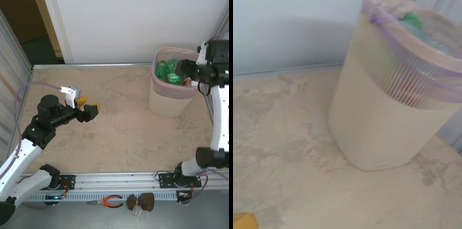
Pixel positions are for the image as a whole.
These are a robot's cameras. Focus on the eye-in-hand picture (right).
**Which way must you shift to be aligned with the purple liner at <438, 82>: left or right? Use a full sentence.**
For alignment with the purple liner at <438, 82>, the direction of travel is right.

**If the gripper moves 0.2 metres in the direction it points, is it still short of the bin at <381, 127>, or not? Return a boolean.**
true

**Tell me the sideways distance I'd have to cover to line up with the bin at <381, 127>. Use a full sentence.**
The lateral move that lines the hand up with the bin at <381, 127> is 0.037 metres to the right.

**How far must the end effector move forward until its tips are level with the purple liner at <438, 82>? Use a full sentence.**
The fingertips would come level with the purple liner at <438, 82> after a forward move of 0.314 metres.

